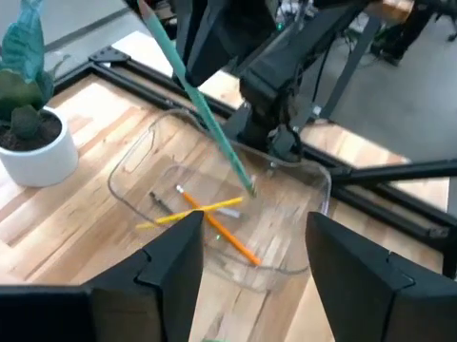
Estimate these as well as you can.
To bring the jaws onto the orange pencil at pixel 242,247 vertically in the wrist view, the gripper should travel 0.196 meters down.
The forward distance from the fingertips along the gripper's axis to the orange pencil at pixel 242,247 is 0.284 meters.
